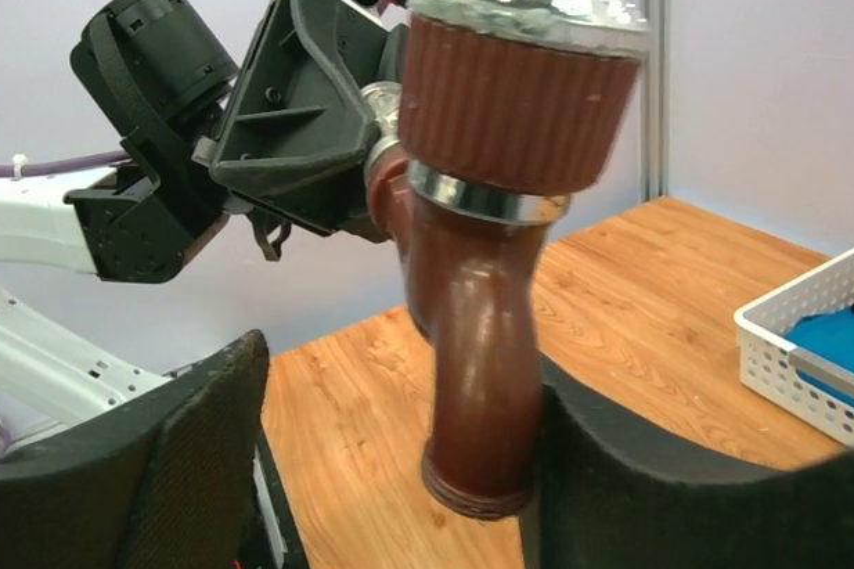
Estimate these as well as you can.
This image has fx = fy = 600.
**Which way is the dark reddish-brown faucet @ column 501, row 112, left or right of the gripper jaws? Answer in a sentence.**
The dark reddish-brown faucet @ column 501, row 112 lies to the gripper's right.

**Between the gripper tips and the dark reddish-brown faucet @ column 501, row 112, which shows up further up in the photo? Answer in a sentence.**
In the photo, the dark reddish-brown faucet @ column 501, row 112 appears further up.

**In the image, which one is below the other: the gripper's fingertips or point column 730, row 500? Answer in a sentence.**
Point column 730, row 500 appears below the gripper's fingertips in the image.

